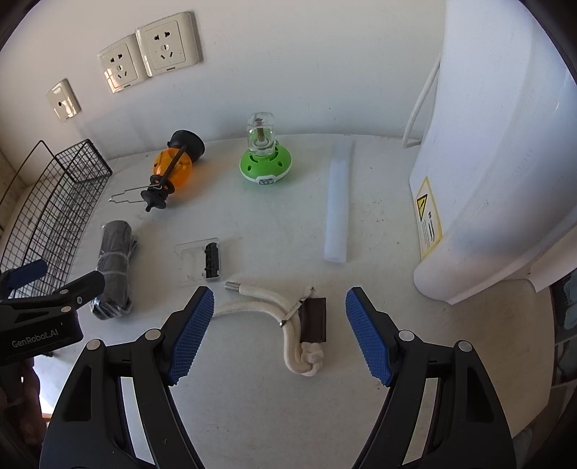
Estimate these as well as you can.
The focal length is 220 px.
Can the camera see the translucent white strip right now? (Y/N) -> Y
